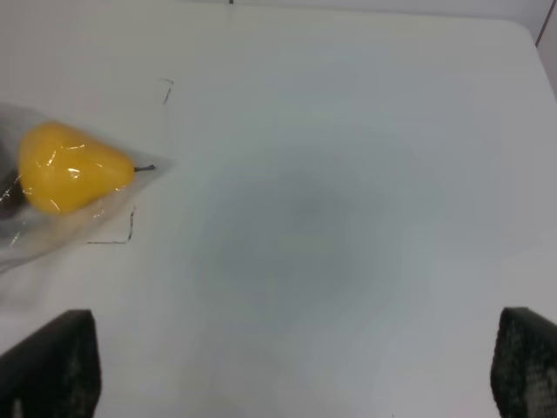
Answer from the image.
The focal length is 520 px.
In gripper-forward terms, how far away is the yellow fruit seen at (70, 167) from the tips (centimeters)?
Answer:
~32 cm.
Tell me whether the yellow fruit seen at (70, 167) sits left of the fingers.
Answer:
Yep.
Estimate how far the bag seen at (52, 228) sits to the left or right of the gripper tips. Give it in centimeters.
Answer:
Left by 20 cm.
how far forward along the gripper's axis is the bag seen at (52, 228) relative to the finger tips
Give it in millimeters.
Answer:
~328 mm.
